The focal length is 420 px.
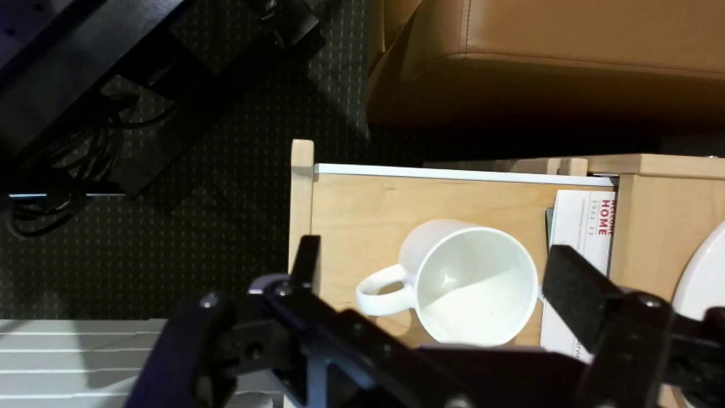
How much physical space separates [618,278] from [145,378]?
16.60 inches

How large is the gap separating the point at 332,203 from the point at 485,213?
0.148 metres

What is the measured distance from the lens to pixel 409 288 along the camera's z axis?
0.311 m

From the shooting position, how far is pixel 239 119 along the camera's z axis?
3.425 ft

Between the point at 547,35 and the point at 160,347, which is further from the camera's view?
the point at 547,35

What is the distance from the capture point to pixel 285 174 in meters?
1.068

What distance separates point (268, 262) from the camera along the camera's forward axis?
1078 millimetres

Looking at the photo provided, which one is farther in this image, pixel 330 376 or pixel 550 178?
pixel 550 178

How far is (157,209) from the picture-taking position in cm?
103.9

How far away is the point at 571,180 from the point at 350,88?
0.763m

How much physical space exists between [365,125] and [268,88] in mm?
263

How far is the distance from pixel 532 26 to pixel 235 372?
38.6cm

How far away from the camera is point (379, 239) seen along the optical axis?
15.47 inches

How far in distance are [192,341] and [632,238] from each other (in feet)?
1.337

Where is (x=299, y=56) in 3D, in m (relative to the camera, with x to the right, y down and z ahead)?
(-0.158, -0.377, 1.050)

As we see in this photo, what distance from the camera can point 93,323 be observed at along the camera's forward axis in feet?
2.908

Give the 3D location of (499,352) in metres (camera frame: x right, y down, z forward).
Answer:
(0.032, 0.034, 0.096)

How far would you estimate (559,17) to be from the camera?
1.239 ft

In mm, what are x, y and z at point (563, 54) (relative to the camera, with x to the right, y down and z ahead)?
(185, -140, 383)

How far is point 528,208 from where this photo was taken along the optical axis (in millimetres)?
405

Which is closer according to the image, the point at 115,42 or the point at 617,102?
the point at 115,42

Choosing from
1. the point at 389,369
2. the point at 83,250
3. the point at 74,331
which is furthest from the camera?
the point at 83,250

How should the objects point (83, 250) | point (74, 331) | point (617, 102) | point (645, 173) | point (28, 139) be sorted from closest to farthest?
point (28, 139), point (645, 173), point (617, 102), point (74, 331), point (83, 250)
